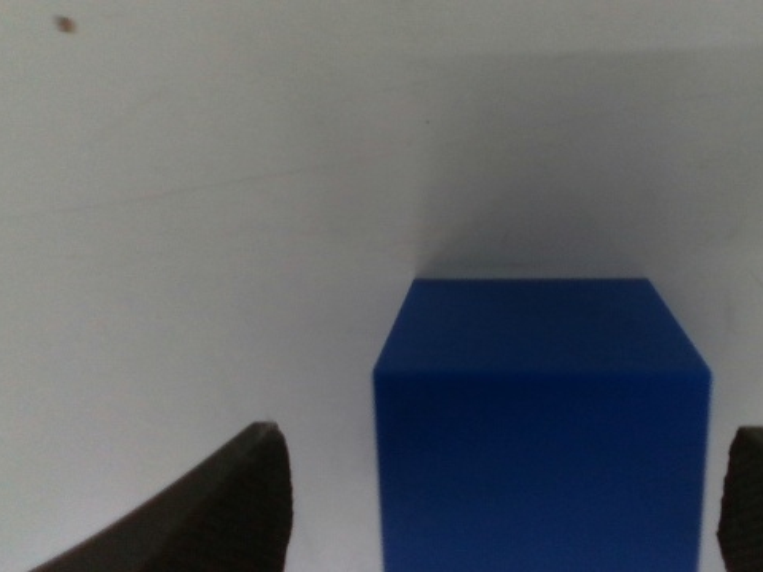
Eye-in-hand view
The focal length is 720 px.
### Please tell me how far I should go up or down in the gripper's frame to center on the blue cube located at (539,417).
1.0 centimeters up

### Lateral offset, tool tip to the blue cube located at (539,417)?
0.5 centimeters right

